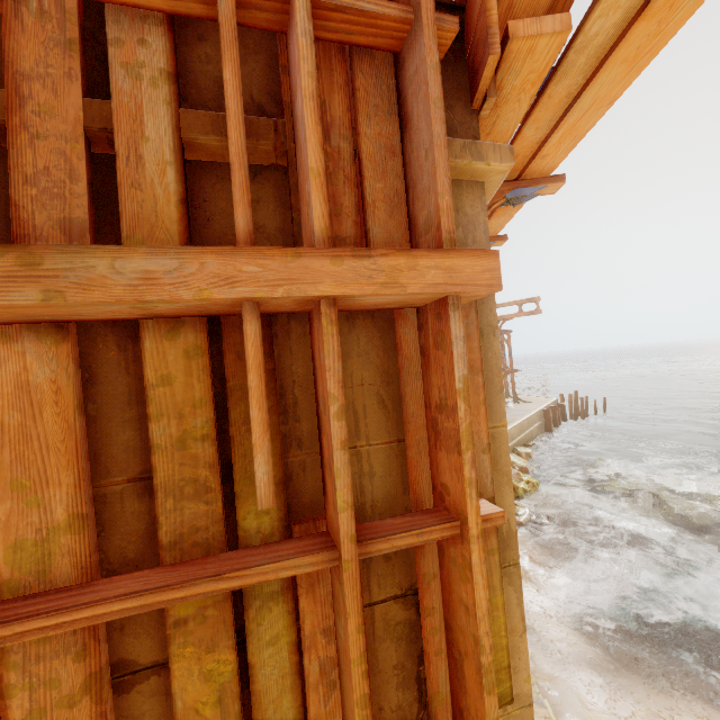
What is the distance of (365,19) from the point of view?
122 centimetres

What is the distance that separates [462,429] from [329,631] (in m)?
0.85

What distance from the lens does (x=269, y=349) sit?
123 cm

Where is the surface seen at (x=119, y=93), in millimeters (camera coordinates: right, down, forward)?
(-760, -842, 1139)

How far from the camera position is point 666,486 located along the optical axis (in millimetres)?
13195

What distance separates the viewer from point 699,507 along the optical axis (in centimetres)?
1130

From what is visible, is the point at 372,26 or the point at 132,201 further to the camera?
the point at 372,26

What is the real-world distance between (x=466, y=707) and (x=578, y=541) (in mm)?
10805

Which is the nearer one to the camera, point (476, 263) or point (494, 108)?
point (476, 263)

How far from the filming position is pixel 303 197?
3.91 feet

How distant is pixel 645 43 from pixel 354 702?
2539mm

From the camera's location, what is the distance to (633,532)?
10.1 metres

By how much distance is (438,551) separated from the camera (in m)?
1.37

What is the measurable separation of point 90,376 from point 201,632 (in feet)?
2.94

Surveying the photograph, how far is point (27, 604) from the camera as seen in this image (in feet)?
3.06

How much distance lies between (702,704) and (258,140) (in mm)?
8331

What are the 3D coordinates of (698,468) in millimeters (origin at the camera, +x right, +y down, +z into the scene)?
(15142, 4863, 16125)

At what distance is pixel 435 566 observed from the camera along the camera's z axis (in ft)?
4.50

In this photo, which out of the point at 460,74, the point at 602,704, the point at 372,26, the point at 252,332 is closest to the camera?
the point at 252,332

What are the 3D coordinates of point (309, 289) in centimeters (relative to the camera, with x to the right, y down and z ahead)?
(-14, -19, 99)

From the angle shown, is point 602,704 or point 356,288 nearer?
point 356,288

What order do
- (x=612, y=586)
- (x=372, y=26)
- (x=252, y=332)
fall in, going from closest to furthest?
(x=252, y=332)
(x=372, y=26)
(x=612, y=586)

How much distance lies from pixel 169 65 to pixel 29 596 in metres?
1.64
